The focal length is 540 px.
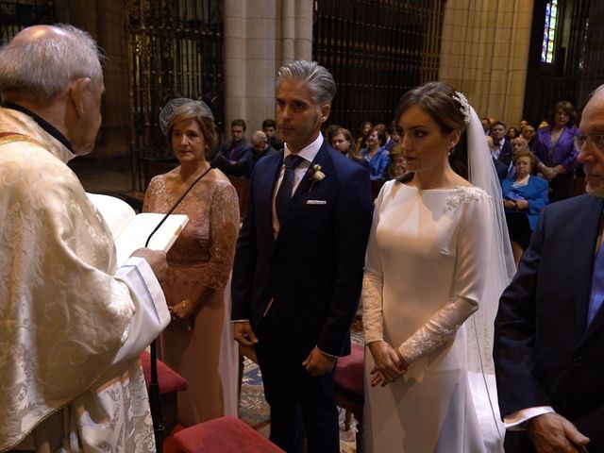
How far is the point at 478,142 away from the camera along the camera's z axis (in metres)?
2.04

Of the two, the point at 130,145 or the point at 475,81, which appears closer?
the point at 130,145

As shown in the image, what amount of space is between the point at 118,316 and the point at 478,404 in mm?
1677

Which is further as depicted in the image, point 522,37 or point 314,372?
point 522,37

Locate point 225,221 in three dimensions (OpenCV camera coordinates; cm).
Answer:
(-36, -2, 253)

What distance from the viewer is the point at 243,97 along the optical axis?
28.0ft

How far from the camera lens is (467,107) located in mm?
1952

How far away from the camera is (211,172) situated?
2633 mm

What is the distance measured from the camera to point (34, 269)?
4.17ft

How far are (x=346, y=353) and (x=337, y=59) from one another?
8.81 m

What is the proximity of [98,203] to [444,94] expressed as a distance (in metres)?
1.27

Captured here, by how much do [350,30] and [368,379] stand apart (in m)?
9.09

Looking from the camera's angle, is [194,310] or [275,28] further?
[275,28]

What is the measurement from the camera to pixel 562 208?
1618mm

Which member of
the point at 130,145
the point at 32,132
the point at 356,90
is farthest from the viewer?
the point at 356,90

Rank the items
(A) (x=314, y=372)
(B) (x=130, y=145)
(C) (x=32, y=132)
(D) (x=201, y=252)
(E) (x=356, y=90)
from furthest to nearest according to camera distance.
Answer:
1. (E) (x=356, y=90)
2. (B) (x=130, y=145)
3. (D) (x=201, y=252)
4. (A) (x=314, y=372)
5. (C) (x=32, y=132)

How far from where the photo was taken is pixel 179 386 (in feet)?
7.73

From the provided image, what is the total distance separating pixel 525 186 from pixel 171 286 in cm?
405

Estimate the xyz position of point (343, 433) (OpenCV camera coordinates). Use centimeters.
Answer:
(23, 116, 303)

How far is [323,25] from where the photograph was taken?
32.1 feet

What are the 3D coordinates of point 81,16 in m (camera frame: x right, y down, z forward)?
(-5.03, -4.79, 12.38)

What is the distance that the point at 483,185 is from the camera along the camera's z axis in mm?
2172

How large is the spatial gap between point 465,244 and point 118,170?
10880 mm
